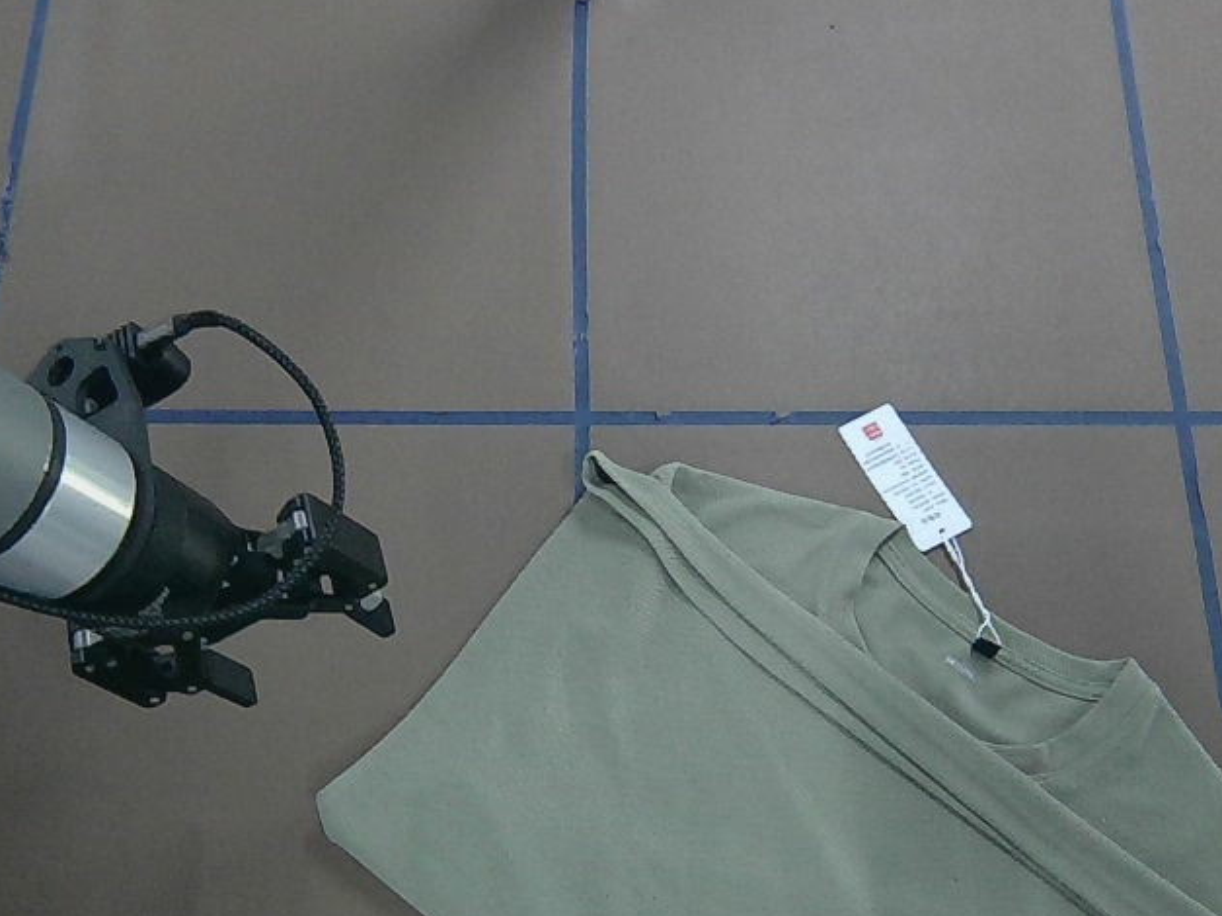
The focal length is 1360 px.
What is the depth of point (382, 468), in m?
0.888
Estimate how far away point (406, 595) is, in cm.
85.4
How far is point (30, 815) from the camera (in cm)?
79.9
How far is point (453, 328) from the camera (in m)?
0.927
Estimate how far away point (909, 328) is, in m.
0.929
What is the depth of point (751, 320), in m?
0.930
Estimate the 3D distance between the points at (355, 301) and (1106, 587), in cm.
52.9
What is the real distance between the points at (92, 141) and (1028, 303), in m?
0.667
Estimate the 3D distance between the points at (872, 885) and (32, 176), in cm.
74.5
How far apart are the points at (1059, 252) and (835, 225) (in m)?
0.156
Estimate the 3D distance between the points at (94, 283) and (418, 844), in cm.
45.8
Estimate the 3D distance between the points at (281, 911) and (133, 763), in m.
0.129
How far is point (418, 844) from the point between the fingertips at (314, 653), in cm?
13.5
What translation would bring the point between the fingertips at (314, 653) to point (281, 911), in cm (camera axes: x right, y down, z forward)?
-3.6, 15.3, 7.7
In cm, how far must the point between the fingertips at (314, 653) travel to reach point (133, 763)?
18.4
